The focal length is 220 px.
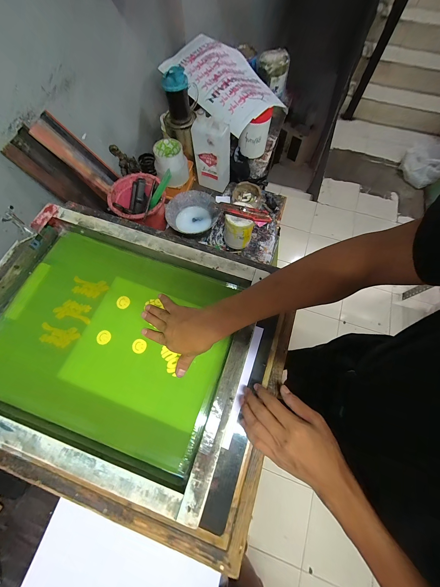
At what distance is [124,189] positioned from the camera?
627mm

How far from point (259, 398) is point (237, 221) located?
0.425 metres

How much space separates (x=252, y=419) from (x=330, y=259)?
25.8 cm

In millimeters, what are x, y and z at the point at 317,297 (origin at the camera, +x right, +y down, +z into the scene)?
(135, 6, 303)

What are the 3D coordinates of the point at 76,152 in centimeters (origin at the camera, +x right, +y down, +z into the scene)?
(-37.5, -36.7, 57.1)

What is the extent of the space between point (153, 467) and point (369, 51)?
9.381 feet

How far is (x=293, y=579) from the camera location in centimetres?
96.7

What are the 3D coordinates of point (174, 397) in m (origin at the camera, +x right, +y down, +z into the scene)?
(-0.081, 0.187, 0.393)

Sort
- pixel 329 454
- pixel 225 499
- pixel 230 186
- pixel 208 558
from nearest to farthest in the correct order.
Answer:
1. pixel 329 454
2. pixel 208 558
3. pixel 225 499
4. pixel 230 186

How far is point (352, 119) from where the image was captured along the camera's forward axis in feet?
6.518

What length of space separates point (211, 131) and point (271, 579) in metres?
1.748

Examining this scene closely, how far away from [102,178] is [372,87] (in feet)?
8.055

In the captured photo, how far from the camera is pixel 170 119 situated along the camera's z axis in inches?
26.31

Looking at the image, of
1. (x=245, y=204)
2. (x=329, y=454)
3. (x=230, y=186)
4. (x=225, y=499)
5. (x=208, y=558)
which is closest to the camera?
(x=329, y=454)

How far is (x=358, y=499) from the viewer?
0.265 meters

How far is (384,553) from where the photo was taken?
24.1cm

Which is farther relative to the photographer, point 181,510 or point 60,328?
point 60,328

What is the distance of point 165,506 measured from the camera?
0.302 meters

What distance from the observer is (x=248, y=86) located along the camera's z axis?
0.732 metres

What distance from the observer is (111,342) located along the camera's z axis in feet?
1.386

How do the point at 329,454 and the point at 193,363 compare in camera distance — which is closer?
the point at 329,454

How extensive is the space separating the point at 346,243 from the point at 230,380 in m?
0.270

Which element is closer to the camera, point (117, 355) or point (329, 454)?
point (329, 454)
